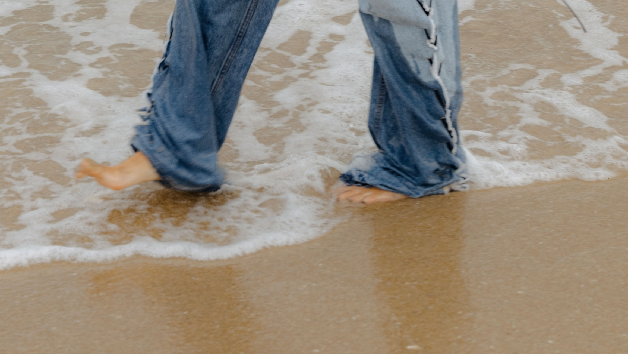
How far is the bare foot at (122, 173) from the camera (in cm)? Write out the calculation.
Edges: (78, 177), (154, 167)
Real size ≈ 14.3 cm
Size in the image = √((154 - 78)² + (177 - 167)²) = 77 px
Focal length ≈ 2110 px
Distance from the camera = focal length × real size / size in the image = 2110 × 14.3 / 77 = 391.9 cm
